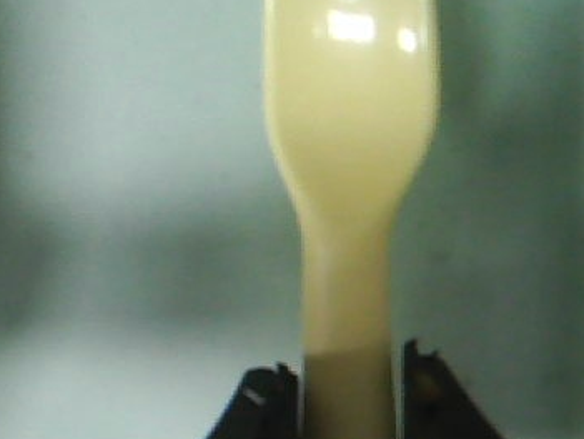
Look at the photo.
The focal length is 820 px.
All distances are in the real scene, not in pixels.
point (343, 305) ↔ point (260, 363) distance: 0.044 m
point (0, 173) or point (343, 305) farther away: point (0, 173)
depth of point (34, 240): 0.150 m
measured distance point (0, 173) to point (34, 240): 0.013 m
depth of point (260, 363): 0.153 m
